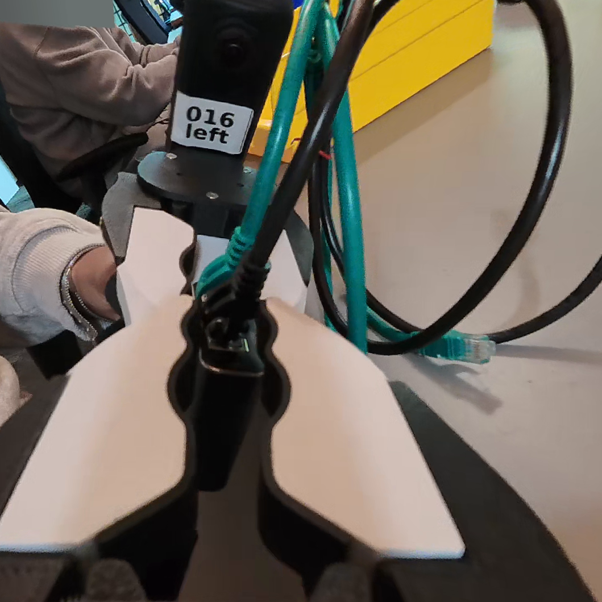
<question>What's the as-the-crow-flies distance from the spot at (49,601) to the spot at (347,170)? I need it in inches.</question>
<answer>4.8 inches.</answer>
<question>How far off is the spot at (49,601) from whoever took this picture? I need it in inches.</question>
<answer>2.0 inches.</answer>
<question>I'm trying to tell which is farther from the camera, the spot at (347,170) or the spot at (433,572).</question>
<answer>The spot at (347,170).</answer>
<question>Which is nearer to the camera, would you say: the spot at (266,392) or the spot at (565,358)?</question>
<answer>The spot at (266,392).</answer>
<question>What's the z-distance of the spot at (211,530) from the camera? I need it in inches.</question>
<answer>7.7 inches.</answer>
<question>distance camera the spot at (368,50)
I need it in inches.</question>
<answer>18.1 inches.</answer>
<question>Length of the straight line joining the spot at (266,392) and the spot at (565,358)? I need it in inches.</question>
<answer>6.5 inches.</answer>
